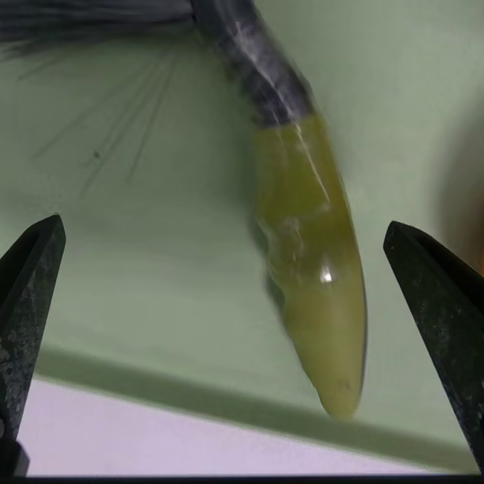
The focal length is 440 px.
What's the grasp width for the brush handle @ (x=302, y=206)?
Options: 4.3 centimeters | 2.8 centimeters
2.8 centimeters

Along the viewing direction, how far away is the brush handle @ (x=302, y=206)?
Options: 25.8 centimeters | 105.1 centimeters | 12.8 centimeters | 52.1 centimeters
12.8 centimeters

